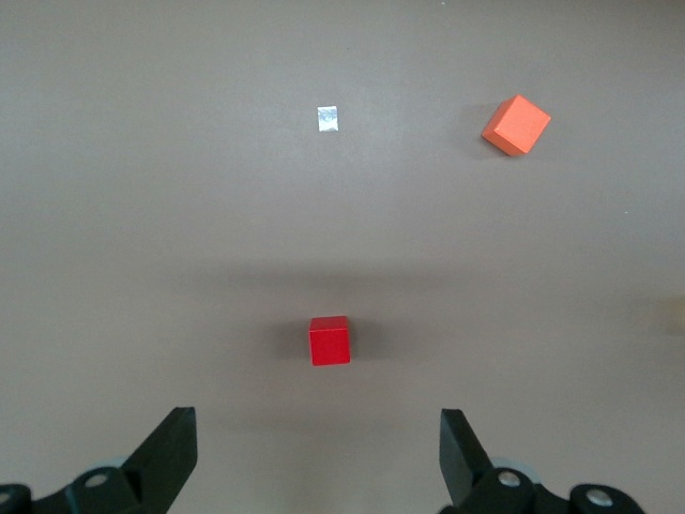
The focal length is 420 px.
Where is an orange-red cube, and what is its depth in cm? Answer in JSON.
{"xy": [517, 123], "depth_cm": 48.1}
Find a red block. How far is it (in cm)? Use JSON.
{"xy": [329, 332], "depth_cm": 52.0}
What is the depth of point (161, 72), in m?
0.506
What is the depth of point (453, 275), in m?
0.559
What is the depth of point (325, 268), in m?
0.556
